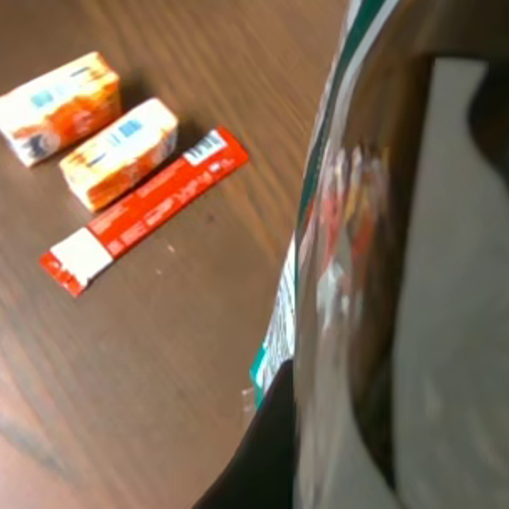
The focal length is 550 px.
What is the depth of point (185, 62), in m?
0.425
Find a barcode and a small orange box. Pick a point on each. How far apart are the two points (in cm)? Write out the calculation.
Barcode: at (211, 143), depth ≈ 40.2 cm
Small orange box: at (62, 106), depth ≈ 33.5 cm
Difference in the image plane ≈ 8.1 cm
Depth difference = 40.2 − 33.5 = 6.7 cm
Total distance = √(difference in the image plane² + depth difference²) = √(8.1² + 6.7²) = 10.5 cm
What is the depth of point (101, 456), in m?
0.326
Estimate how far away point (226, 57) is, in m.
0.437
